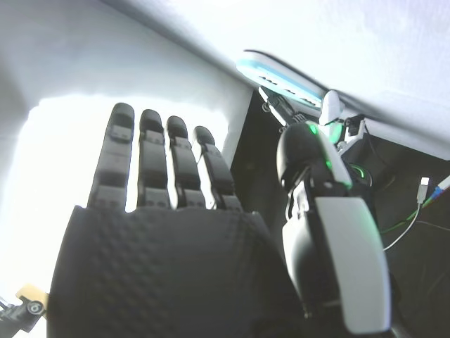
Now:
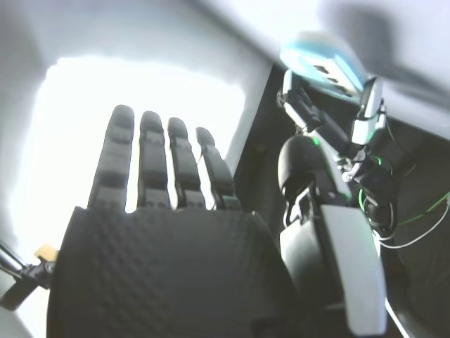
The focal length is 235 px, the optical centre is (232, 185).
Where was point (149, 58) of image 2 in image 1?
[131, 93]
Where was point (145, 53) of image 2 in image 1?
[128, 88]
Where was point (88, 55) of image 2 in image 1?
[70, 93]
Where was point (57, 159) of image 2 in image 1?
[40, 196]
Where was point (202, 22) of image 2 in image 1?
[183, 56]
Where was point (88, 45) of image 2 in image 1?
[70, 84]
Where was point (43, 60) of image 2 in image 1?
[25, 101]
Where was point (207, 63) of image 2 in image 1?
[189, 93]
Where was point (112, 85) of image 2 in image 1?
[95, 120]
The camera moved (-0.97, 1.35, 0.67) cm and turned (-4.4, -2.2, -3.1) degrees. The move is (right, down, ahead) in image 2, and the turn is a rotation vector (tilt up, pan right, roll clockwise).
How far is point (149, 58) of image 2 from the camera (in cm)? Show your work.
Same point in image 1: (131, 93)
Lens distortion: small
Corrected for the turn = (131, 93) rotated by (4.4, 2.2, 3.1) degrees = (144, 68)
Disparity in y = 68 − 58 = 10 px
Pixels from centre = 68 − 185 = -117 px
Depth = (focal length × move down − pixels from centre × move ahead) ÷ disparity = (235 × 1.35 − (-117) × 0.67) ÷ 10 = (317.25 − (-78.39)) ÷ 10 = 395.64 ÷ 10 = 39.6 cm
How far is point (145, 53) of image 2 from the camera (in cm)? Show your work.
Same point in image 1: (128, 88)
Lens distortion: small
Corrected for the turn = (128, 88) rotated by (4.4, 2.2, 3.1) degrees = (141, 62)
Disparity in y = 62 − 53 = 9 px, too small to triangulate
Depth by eye ≈ 38.3 cm
